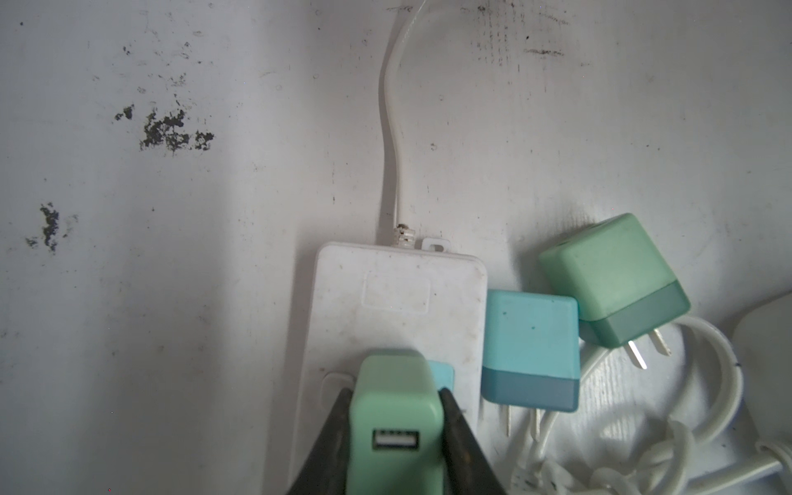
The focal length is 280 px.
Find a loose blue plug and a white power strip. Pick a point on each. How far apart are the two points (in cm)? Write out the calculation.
Loose blue plug: at (531, 342), depth ~ 12.1 cm
White power strip: at (394, 300), depth ~ 12.2 cm
Difference in the image plane ~ 6.2 cm
Depth difference = 12.2 - 12.1 = 0.1 cm
Straight-line distance = sqrt(difference in the image plane**2 + depth difference**2) = sqrt(6.2**2 + 0.1**2) = 6.2 cm
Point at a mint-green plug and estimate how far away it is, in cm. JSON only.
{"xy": [396, 412], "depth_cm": 7.3}
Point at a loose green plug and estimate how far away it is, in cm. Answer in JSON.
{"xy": [609, 274], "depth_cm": 12.4}
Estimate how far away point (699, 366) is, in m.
0.139
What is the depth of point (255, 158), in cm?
16.6
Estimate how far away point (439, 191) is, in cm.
15.7
